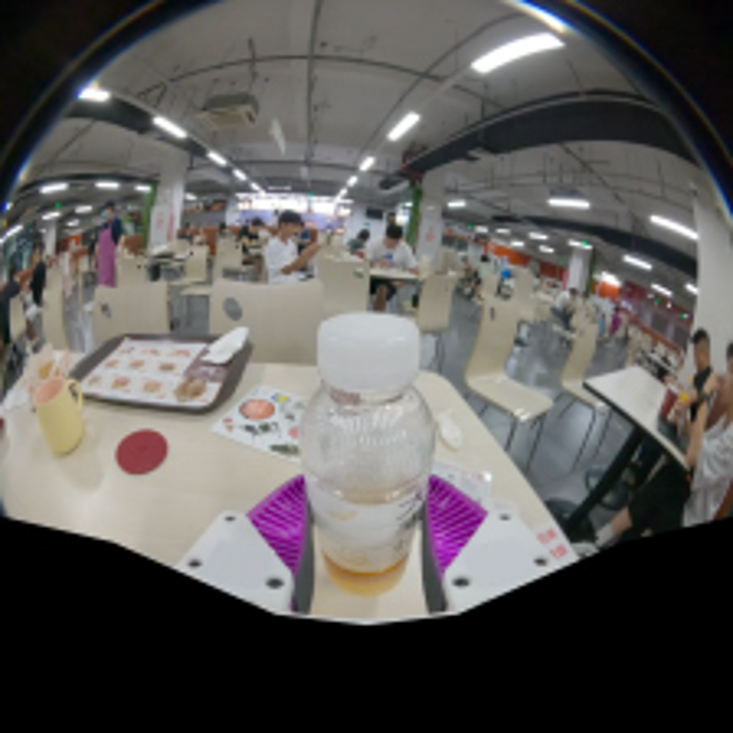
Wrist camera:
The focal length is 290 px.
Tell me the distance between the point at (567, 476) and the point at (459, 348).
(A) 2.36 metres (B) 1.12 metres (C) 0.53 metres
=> A
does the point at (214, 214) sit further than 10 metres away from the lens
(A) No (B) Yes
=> A
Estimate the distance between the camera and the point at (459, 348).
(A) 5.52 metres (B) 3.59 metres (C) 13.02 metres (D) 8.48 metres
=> B
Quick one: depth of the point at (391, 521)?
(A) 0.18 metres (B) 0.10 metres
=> B
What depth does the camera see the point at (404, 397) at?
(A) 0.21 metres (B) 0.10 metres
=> B
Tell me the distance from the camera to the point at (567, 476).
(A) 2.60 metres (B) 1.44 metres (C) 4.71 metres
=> B
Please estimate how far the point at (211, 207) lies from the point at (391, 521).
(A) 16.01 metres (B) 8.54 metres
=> B
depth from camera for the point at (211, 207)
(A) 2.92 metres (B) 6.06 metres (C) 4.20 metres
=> B
